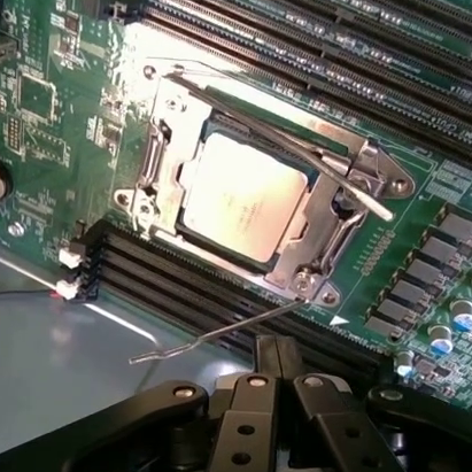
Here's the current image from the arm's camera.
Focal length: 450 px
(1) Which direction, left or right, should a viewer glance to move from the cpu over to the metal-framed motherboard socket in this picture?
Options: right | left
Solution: left
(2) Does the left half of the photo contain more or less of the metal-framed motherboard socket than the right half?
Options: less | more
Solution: more
